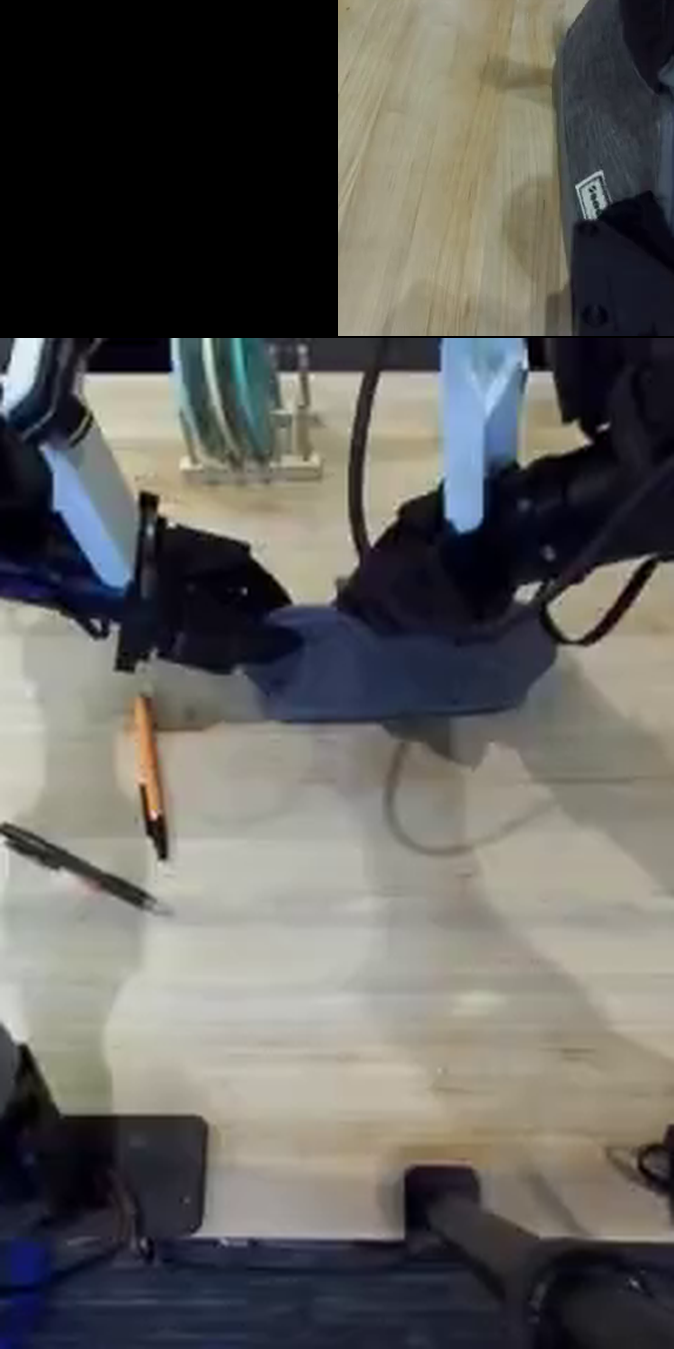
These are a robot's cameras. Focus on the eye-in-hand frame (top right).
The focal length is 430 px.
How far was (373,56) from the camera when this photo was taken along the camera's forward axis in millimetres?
366

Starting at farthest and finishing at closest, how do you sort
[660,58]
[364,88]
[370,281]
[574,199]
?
[364,88], [370,281], [574,199], [660,58]

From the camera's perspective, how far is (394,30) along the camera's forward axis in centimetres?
38.2

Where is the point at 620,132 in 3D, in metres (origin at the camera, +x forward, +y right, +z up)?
(0.209, 0.057, 0.018)

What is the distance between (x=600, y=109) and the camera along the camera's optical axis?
0.221 meters

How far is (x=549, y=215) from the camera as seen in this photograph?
0.273 metres

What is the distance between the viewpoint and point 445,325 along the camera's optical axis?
24.1 centimetres

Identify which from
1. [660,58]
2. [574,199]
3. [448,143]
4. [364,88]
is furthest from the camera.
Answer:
[364,88]

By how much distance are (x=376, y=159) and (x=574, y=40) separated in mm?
156

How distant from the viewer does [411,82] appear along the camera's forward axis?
0.347 meters

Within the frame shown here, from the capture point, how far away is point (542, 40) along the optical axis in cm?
36.4

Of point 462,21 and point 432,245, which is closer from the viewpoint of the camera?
point 432,245

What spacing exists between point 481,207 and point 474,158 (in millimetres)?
39

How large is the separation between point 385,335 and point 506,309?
6.6cm

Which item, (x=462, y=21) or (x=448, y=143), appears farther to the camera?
(x=462, y=21)

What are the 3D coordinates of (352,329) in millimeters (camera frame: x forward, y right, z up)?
(245, -82, -88)

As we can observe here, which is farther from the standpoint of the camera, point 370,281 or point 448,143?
point 448,143

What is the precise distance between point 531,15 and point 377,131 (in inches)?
6.65

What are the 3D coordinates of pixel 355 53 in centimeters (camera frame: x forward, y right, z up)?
(36.9, -12.1, 9.3)

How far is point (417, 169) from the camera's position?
11.85 inches

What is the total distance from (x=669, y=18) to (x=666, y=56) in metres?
0.016

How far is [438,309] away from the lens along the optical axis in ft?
0.809

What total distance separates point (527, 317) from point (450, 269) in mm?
54
